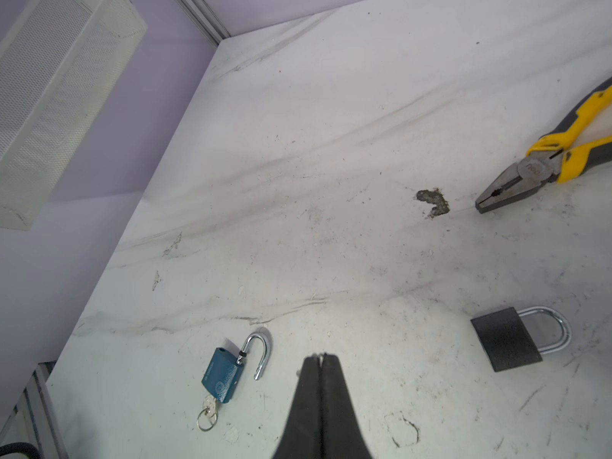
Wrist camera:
Query: Say which is more distant from the camera: the ringed key located at [209, 406] or the matte grey padlock located at [506, 343].
(A) the matte grey padlock
(B) the ringed key
Result: B
Query: How far does the camera sit from the spot at pixel [273, 366]?
(A) 76.7 cm
(B) 132.7 cm
(C) 25.7 cm
(D) 44.4 cm
Result: C
Query: Report the depth value at the spot at pixel [563, 113].
(A) 41.0 cm
(B) 19.2 cm
Result: B
Query: How much farther away does the spot at pixel [58, 266] sit than the spot at pixel [529, 243]?
(A) 16.9 cm
(B) 30.7 cm
(C) 55.8 cm
Result: B
